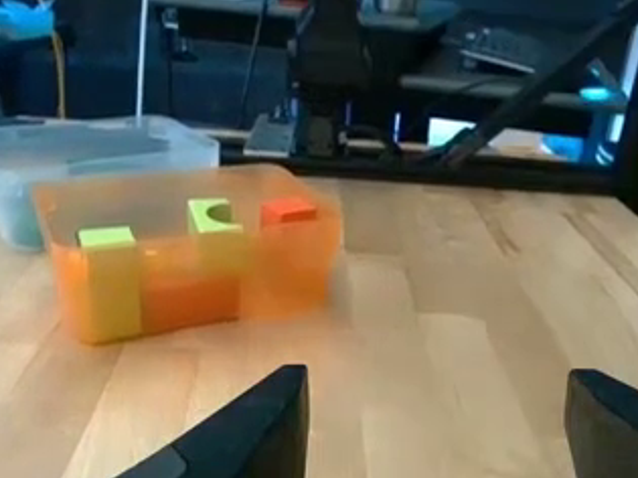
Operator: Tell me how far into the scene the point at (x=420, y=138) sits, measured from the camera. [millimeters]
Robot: 1049 mm
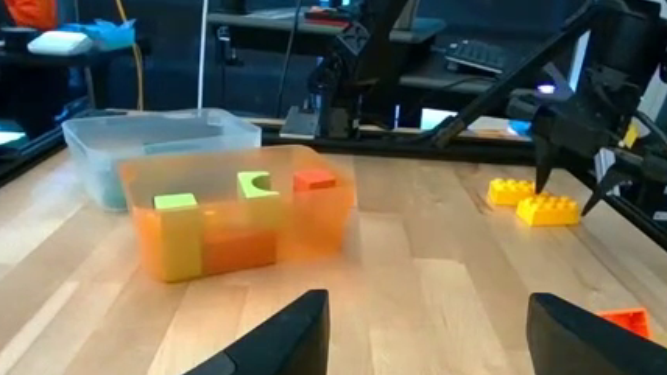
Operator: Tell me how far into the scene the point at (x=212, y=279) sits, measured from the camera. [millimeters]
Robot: 416 mm
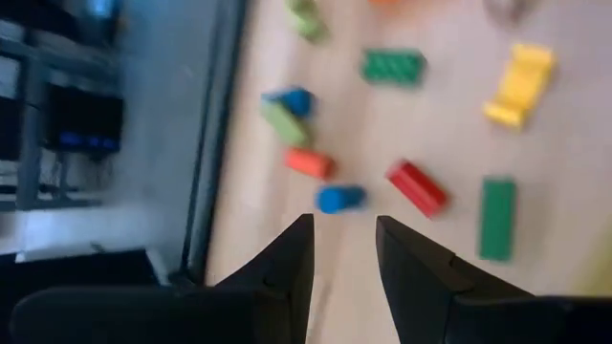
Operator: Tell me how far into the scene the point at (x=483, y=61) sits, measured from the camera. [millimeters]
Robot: 298 mm
